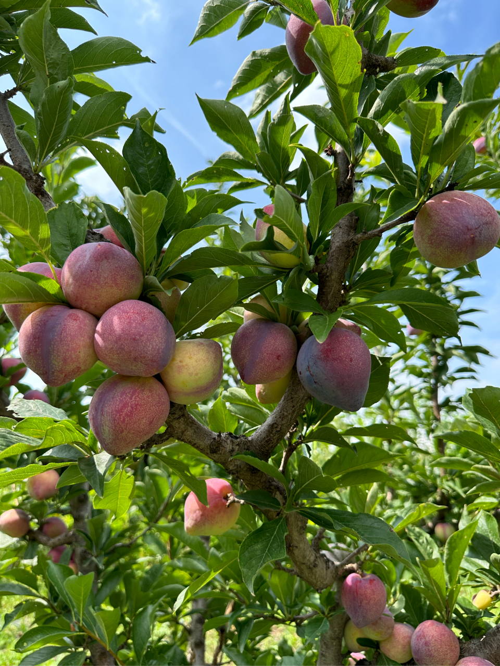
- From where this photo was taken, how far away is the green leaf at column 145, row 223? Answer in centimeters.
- 42.7 cm
